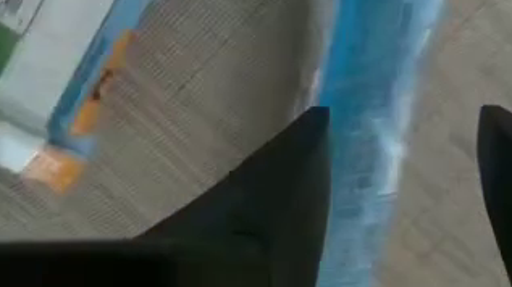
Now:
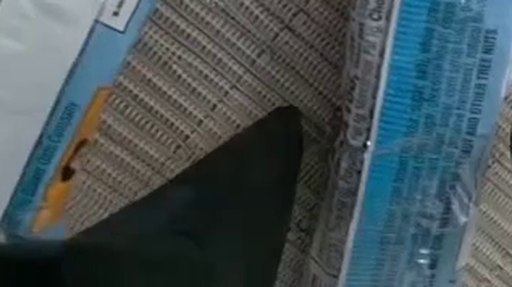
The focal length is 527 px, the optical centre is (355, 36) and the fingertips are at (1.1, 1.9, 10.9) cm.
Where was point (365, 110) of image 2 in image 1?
[315, 59]
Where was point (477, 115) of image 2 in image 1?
[398, 66]
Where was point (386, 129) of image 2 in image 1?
[328, 72]
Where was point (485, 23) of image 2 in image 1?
out of view
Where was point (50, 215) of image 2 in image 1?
[81, 126]
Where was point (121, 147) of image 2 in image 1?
[136, 87]
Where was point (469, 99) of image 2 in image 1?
[392, 54]
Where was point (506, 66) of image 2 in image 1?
[420, 32]
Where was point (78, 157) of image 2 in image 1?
[105, 84]
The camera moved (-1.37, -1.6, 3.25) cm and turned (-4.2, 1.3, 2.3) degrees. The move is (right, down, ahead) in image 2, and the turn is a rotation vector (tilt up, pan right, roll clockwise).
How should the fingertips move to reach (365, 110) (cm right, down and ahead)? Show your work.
In image 1: (315, 59)
Lens distortion: small
Corrected for the turn = (315, 59) rotated by (4.2, -1.3, -2.3) degrees = (303, 22)
Shift in y = 22 − 110 = -88 px
Pixels from centre = 22 − 36 = -14 px
Depth = (focal length × move down − pixels from centre × move ahead) ÷ shift = (527 × (-1.6) − (-14) × 3.25) ÷ (-88) = (-843.2 − (-45.5)) ÷ (-88) = -797.7 ÷ (-88) = 9.1 cm
Right of the camera = (x − centre x) × depth ÷ focal length = (365 − 355) × 9.1 ÷ 527 = 0.2 cm
Down from the camera = (y − centre y) × depth ÷ focal length = (110 − 36) × 9.1 ÷ 527 = 1.3 cm
From the fingertips = (right, down, depth) − fingertips = (0.2, 1.3, 9.1) − (1.1, 1.9, 10.9) = (-0.9, -0.6, -1.8) cm
Is that point where the fingertips would close? maybe
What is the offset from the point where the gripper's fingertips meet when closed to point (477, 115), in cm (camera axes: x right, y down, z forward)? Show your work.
In image 1: (398, 66)
Lens distortion: small
Corrected for the turn = (398, 66) rotated by (4.2, -1.3, -2.3) degrees = (386, 26)
Shift in x = 386 − 477 = -91 px
Pixels from centre = 386 − 355 = 31 px
Depth = (focal length × move right − pixels from centre × move ahead) ÷ shift = (527 × (-1.37) − 31 × 3.25) ÷ (-91) = (-721.99 − 100.75) ÷ (-91) = -822.74 ÷ (-91) = 9.0 cm
Right of the camera = (x − centre x) × depth ÷ focal length = (477 − 355) × 9.0 ÷ 527 = 2.1 cm
Down from the camera = (y − centre y) × depth ÷ focal length = (115 − 36) × 9.0 ÷ 527 = 1.3 cm
From the fingertips = (right, down, depth) − fingertips = (2.1, 1.3, 9.0) − (1.1, 1.9, 10.9) = (1.0, -0.6, -1.9) cm
Is that point where the fingertips would close? maybe
